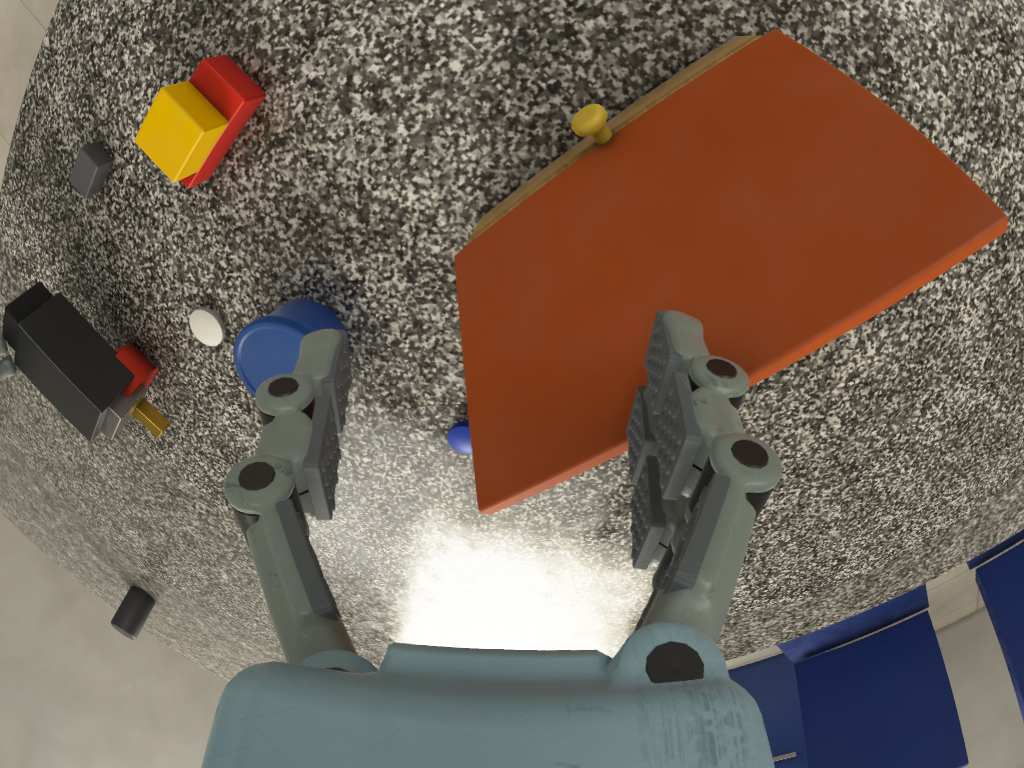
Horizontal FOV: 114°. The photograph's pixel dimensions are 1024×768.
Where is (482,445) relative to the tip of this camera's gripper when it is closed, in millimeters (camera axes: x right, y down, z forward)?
(-8, 29, 75)

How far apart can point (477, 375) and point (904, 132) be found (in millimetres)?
211

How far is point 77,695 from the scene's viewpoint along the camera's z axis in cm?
188.0

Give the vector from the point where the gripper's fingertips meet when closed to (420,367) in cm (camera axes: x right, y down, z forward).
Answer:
(-7.2, -1.1, 28.2)

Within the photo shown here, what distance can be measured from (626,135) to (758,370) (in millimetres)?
151

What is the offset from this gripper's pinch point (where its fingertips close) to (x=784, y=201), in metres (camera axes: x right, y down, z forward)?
(0.104, -0.064, 0.017)

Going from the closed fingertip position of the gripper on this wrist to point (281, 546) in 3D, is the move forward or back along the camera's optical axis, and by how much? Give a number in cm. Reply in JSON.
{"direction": "back", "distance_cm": 6.5}

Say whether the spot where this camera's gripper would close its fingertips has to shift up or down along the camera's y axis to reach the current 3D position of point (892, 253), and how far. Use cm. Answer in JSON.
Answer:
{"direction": "up", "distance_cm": 3.9}

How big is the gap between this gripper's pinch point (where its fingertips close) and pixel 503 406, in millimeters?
76

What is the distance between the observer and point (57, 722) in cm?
168.1

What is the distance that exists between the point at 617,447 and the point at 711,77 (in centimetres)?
18.9

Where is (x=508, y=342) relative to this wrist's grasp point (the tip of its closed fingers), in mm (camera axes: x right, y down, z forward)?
(3, -16, 90)

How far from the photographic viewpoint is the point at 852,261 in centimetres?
13.8

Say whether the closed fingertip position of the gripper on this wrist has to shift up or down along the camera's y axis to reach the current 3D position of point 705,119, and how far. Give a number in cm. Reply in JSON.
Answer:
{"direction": "up", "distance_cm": 11.9}

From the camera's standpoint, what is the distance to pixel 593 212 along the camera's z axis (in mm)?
231

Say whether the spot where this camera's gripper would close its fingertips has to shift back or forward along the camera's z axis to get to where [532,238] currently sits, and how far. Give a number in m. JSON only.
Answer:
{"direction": "forward", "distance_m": 0.109}

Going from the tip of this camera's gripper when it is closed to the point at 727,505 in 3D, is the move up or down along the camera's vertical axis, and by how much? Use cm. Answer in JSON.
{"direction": "down", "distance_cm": 2.3}

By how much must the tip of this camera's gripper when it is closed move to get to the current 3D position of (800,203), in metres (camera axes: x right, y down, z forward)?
(0.108, -0.062, 0.012)

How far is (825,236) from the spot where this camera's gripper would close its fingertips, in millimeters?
120

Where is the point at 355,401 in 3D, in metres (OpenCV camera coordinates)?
(-0.144, 0.016, 0.462)
